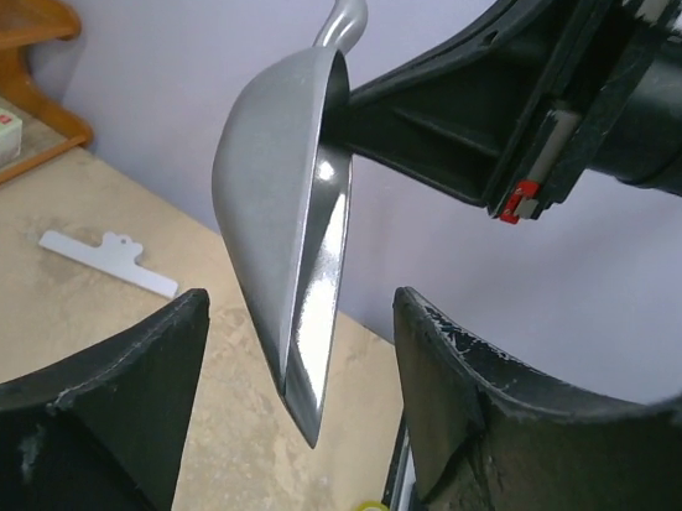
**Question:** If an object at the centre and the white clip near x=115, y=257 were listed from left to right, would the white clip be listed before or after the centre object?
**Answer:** before

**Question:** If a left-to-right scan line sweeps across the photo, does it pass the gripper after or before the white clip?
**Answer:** after

